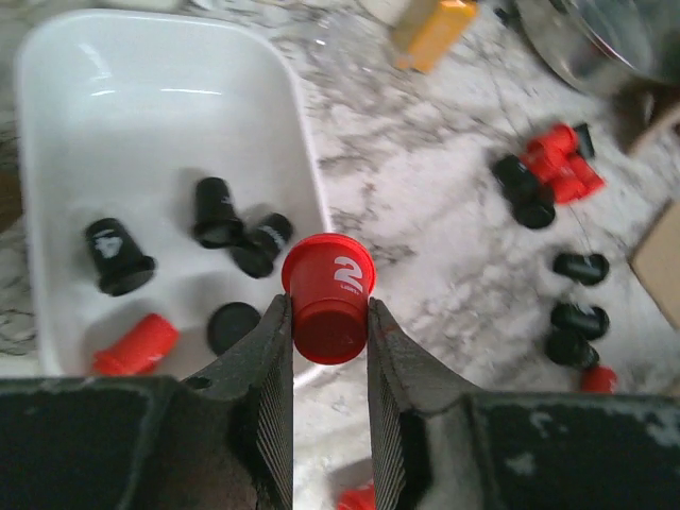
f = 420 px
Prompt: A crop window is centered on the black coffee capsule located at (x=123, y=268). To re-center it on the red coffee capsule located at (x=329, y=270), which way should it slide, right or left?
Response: right

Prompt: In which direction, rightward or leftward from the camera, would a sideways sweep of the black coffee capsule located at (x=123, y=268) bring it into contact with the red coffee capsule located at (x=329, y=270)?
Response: rightward

